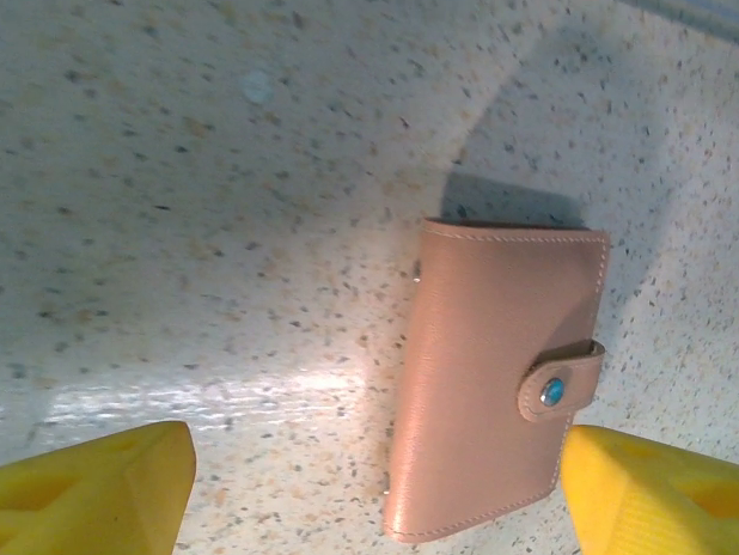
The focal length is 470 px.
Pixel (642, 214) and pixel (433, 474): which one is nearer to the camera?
pixel (433, 474)
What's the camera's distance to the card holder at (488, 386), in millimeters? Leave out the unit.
144
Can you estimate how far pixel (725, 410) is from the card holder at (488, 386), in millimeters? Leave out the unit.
188
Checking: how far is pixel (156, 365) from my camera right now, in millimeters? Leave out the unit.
125
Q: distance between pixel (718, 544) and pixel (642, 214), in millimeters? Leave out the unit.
157
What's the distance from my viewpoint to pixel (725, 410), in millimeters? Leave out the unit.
247
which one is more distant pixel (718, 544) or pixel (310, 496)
pixel (310, 496)
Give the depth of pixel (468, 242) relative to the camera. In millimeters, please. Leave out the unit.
129
